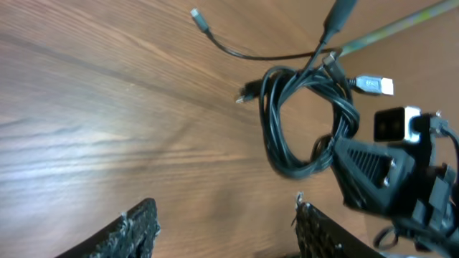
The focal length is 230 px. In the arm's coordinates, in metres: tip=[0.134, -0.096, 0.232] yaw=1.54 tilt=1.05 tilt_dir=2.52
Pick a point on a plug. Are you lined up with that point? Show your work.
Plug: at (375, 85)
Where the gripper would land if it went straight down: (75, 211)
Offset right in the image ~ 0.160 m
Offset up in the image ~ 0.114 m
Image right, in the arm's axes = (cos(yaw), sin(yaw)) = (cos(1.54), sin(1.54)) = (0.031, 1.000)
Image up, in the arm's axes = (-sin(yaw), cos(yaw)) = (-1.000, 0.031)
Move = offset right * image right + offset up * image up = 0.160 * (0.031, 1.000) + 0.114 * (-1.000, 0.031) = (-0.109, 0.164) m
New position = tip + move = (0.134, -0.096) + (-0.109, 0.164) = (0.025, 0.068) m
Distance to move = sqrt((-0.109)**2 + 0.164**2) = 0.197 m
Lined up (within 0.02 m)? 0.197 >= 0.02, so no
